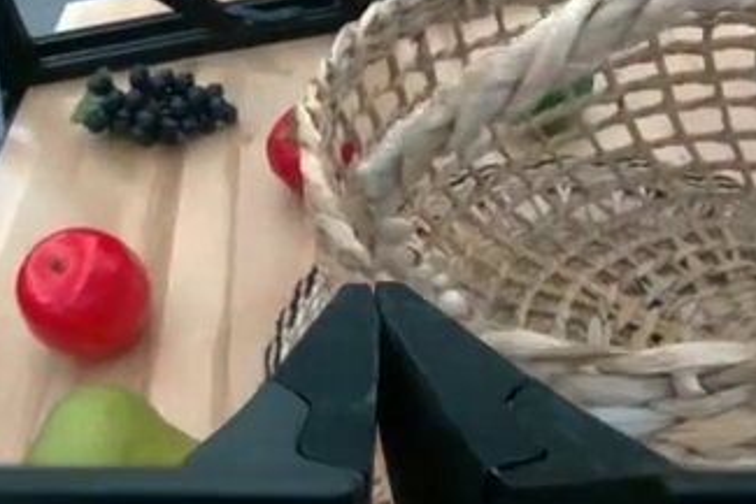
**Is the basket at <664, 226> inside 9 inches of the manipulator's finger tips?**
no

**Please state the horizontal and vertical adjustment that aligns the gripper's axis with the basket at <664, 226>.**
right: 8.5 inches and down: 5.2 inches

